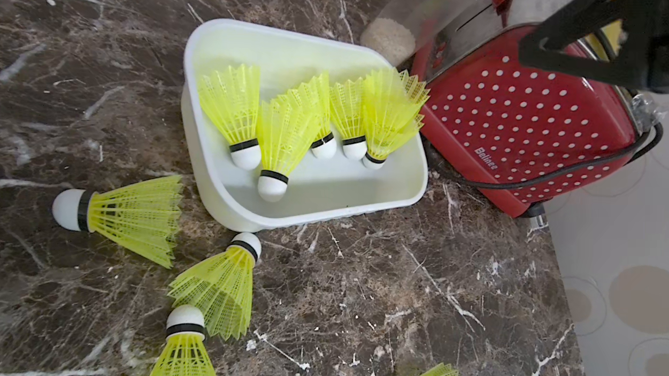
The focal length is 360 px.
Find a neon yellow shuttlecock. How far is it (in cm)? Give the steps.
Location: (214, 284)
Edge pixels: (207, 259), (249, 319)
Apparent span = √((249 - 207)² + (319 - 259)²) = 73 px
Physical span ≈ 5.2 cm
Depth = focal length × physical span / apparent span = 360 × 5.2 / 73 = 25.6 cm
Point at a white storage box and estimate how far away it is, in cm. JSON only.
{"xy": [332, 189], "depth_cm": 39.2}
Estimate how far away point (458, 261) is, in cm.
49.1
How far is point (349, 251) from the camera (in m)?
0.389
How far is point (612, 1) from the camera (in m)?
0.219
